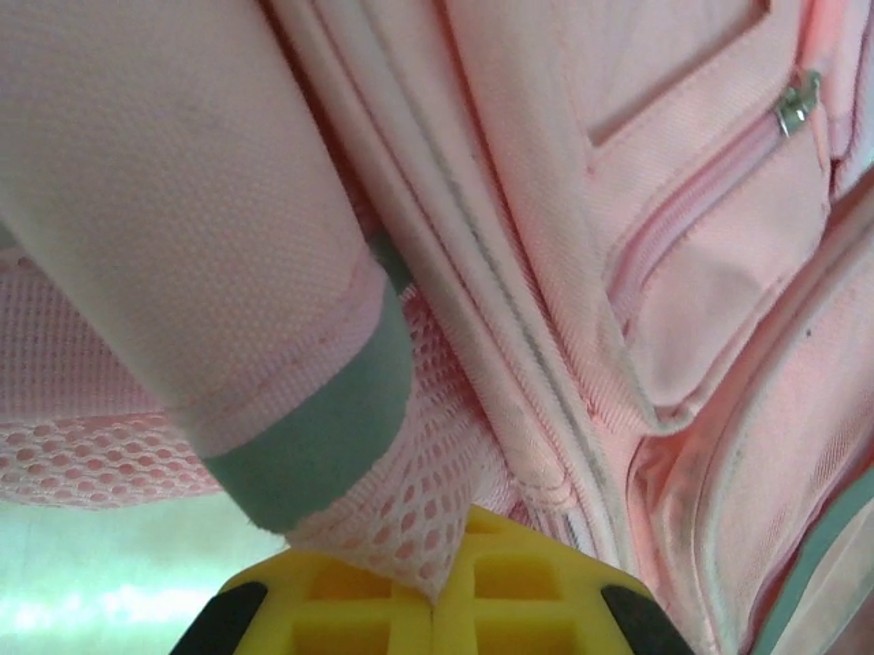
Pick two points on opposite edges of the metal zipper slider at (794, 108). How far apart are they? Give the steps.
Physical span ≈ 1.8 cm
Edges: (781, 128), (817, 74)
Span in the image = √((817 - 781)² + (128 - 74)²) = 65 px
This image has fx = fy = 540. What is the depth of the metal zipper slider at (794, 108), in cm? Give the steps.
Distance from the camera = focal length · physical span / span in the image = 540 · 1.8 / 65 = 15.0 cm
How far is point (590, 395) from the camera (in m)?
0.114
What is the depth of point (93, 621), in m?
0.124
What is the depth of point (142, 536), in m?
0.126
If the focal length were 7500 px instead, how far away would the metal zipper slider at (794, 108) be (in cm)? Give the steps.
Distance from the camera = focal length · physical span / span in the image = 7500 · 1.8 / 65 = 207.7 cm
